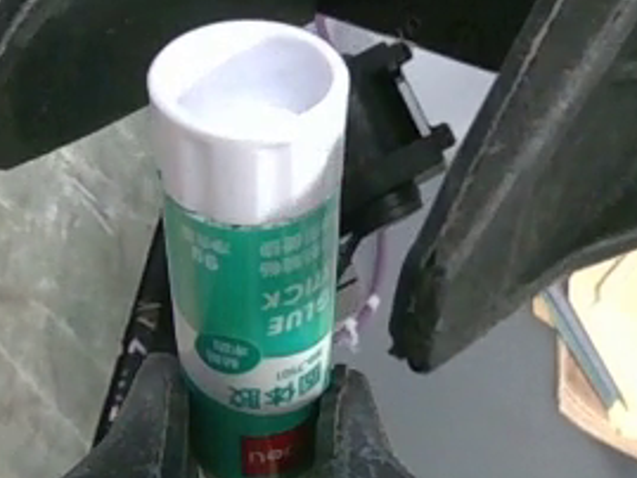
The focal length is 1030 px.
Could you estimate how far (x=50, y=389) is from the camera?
1.554 feet

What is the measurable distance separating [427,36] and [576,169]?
7.1 centimetres

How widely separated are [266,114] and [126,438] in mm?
38

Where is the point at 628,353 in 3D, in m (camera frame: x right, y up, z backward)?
(0.271, -0.101, -0.891)

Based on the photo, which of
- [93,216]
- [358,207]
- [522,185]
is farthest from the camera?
[93,216]

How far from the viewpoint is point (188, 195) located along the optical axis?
0.319 feet

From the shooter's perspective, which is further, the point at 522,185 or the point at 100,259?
the point at 100,259

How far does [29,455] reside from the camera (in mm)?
452

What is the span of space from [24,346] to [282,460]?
395 mm

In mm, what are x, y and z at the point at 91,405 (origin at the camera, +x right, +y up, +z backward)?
(-108, -80, -486)

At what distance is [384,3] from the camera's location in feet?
0.57

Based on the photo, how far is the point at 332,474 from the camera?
3.92 inches

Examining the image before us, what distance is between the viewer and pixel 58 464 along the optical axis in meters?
0.46

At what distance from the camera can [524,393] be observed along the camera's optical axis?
0.77m

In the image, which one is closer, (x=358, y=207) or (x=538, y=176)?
(x=538, y=176)

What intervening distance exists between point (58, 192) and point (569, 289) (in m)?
0.48

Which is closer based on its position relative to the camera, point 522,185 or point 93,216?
point 522,185

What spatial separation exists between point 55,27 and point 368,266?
551 millimetres

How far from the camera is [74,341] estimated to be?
0.49 m

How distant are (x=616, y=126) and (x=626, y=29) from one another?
0.057ft

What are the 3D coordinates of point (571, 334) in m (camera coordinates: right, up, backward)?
(0.211, -0.080, -0.849)

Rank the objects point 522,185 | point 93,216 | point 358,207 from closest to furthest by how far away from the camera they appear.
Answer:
point 522,185 → point 358,207 → point 93,216

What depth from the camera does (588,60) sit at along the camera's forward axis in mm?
98
